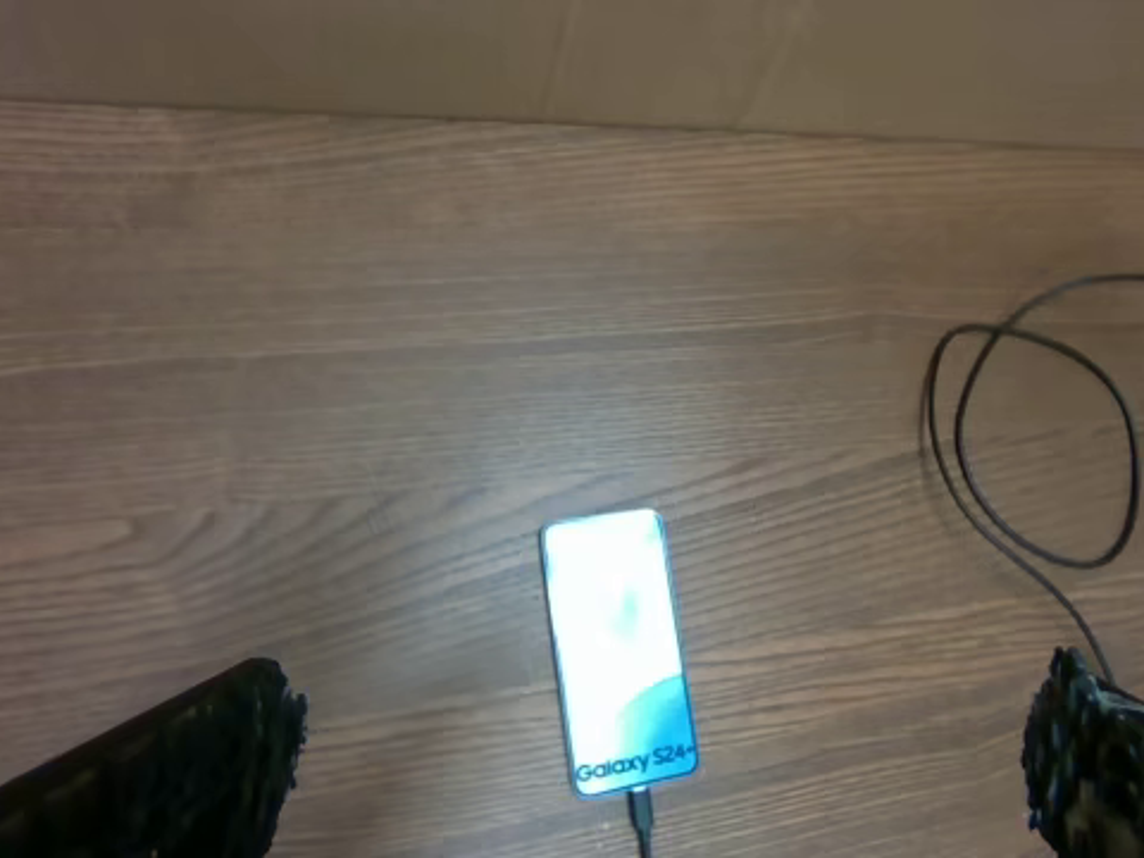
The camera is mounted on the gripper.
breadth of the phone at <628, 711>: 7.4 centimetres
sensor-to-phone at <628, 711> distance: 45.9 centimetres
the phone at <628, 711> real-world length: 15.9 centimetres
